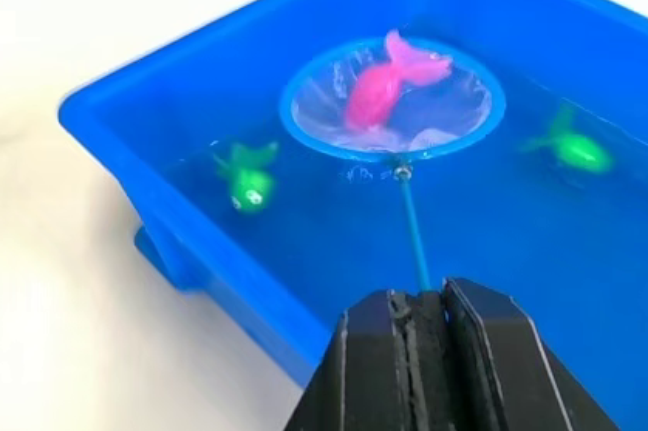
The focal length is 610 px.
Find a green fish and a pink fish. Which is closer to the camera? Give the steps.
Green fish: at (251, 184), depth ≈ 26.2 cm
Pink fish: at (375, 96), depth ≈ 21.6 cm
Depths: 21.6 < 26.2
Closer: pink fish
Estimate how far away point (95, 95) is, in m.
0.23
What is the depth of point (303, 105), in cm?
20.3
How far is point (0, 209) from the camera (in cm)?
29.3
